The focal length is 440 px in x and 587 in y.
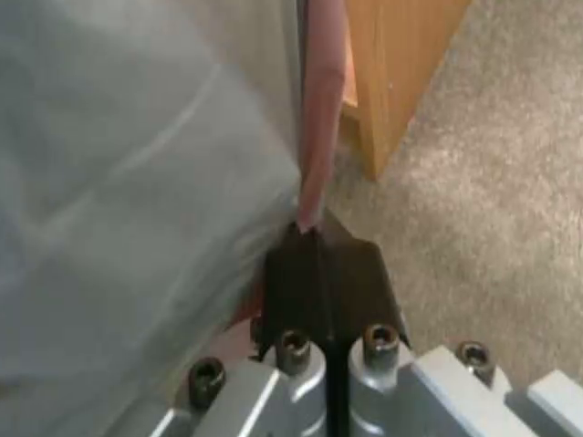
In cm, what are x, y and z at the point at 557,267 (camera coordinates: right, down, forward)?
(21.5, 3.0, 36.2)

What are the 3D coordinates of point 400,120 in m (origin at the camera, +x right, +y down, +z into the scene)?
(0.105, -0.071, 0.426)

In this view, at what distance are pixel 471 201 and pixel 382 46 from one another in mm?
138

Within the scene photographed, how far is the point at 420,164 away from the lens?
1.397 ft

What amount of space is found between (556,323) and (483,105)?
0.171 meters

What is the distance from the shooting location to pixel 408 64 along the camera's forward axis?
0.400 metres

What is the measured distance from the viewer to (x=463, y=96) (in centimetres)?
44.6

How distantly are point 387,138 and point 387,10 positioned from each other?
103mm

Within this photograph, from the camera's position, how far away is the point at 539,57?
17.51 inches

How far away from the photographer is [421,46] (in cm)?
41.1

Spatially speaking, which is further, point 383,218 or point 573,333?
point 383,218

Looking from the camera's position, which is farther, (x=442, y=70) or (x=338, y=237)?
(x=442, y=70)

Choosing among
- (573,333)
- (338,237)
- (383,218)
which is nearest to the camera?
(338,237)

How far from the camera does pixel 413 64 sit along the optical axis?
0.412 metres

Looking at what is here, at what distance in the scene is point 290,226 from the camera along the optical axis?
0.130m

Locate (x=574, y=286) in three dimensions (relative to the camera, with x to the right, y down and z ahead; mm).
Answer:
(223, 40, 354)

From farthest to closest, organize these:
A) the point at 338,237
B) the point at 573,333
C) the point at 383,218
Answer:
the point at 383,218
the point at 573,333
the point at 338,237

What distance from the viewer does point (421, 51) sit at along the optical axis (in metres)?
0.419

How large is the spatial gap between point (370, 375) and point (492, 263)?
0.326 m

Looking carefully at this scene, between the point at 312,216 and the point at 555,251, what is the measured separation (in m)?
0.318

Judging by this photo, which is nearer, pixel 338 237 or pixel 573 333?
pixel 338 237

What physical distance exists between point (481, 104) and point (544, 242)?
121 mm

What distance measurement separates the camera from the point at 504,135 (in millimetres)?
418
